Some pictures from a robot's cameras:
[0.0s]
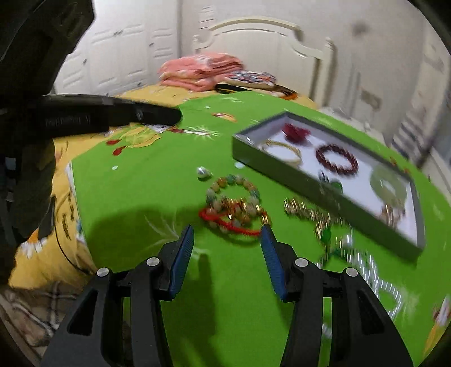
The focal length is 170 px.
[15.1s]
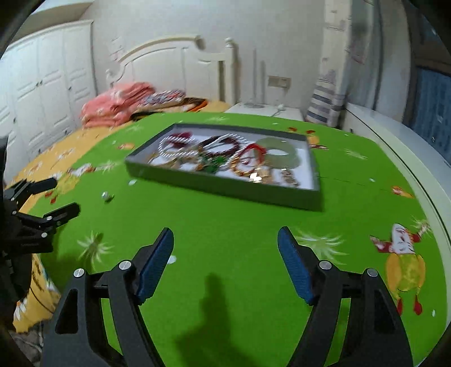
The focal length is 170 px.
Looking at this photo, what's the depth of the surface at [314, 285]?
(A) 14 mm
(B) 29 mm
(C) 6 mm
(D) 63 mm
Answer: (D) 63 mm
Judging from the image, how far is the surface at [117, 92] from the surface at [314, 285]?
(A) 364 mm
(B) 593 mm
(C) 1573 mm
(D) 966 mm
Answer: (C) 1573 mm
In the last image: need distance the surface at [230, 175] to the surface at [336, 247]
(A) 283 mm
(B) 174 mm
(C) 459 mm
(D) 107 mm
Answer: (B) 174 mm
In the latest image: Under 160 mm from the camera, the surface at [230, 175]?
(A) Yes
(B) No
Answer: (B) No
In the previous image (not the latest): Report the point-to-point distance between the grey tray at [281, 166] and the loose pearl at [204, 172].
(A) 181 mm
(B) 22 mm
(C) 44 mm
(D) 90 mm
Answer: (D) 90 mm
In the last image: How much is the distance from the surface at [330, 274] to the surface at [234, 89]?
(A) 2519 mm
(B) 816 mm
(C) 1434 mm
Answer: (C) 1434 mm
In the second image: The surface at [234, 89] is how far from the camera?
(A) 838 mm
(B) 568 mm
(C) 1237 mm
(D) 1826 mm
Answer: (C) 1237 mm
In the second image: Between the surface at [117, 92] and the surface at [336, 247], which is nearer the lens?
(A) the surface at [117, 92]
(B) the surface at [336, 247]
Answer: (B) the surface at [336, 247]
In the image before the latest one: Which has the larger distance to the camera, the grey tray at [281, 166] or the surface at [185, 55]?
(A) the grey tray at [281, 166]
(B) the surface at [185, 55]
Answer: (B) the surface at [185, 55]
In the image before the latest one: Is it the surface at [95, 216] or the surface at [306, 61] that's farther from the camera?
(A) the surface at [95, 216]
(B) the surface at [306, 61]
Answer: (B) the surface at [306, 61]
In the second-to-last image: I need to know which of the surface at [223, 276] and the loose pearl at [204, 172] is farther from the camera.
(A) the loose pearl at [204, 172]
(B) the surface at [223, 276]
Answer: (A) the loose pearl at [204, 172]
